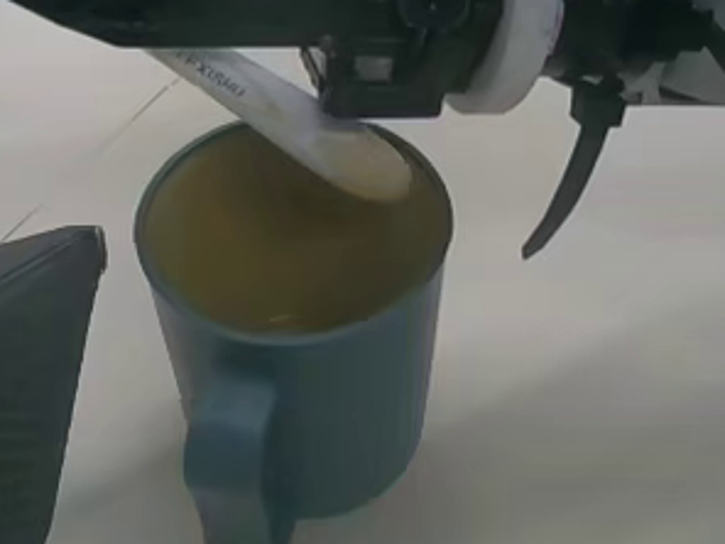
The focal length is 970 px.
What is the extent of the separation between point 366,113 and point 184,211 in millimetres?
57

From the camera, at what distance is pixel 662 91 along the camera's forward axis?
24.1 cm

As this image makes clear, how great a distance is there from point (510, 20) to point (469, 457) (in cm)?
15.0

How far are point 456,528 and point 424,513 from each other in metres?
0.01

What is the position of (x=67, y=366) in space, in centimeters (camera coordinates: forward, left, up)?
(9.2, 2.8, -0.9)

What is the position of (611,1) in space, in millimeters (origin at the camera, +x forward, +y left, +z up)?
(219, -57, 63)

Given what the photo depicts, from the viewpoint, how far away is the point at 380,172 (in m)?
0.24

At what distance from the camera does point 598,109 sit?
242 mm

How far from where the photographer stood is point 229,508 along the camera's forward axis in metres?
0.25

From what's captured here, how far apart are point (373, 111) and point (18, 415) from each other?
0.15 metres

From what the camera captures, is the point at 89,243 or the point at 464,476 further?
the point at 464,476

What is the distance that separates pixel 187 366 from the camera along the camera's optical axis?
0.25 meters

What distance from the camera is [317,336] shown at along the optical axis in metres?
0.23

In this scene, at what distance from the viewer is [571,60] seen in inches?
9.03

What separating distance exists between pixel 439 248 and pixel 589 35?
6.3 centimetres

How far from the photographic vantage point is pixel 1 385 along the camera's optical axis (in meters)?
0.07

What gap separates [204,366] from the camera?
0.24m

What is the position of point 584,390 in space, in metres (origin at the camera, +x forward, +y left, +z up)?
(0.320, -0.073, -0.039)

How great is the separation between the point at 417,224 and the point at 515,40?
0.06 m
